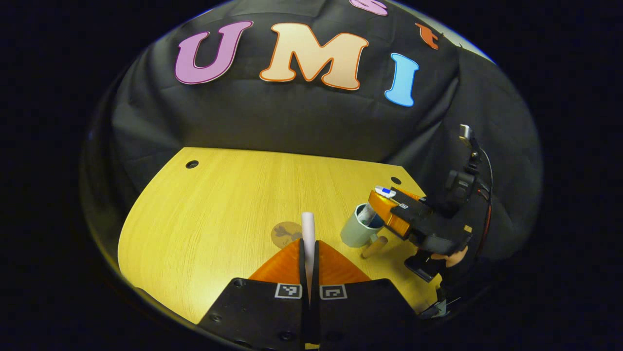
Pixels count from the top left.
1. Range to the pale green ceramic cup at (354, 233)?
approx. 0.291 metres
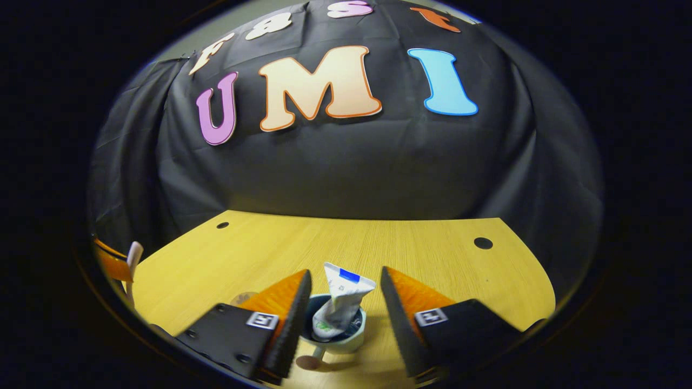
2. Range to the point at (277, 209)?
approx. 0.596 metres
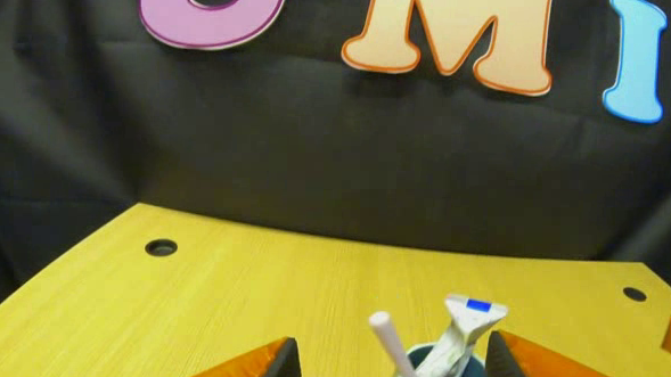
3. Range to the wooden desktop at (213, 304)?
approx. 0.410 metres
